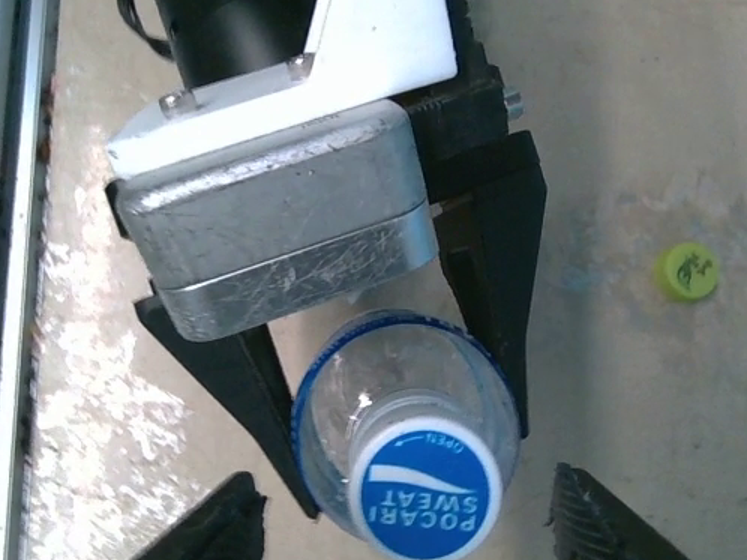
Distance of the blue cap at (423, 482) from the lens, in cm? A rough figure will do.
Answer:
Looks like 11 cm.
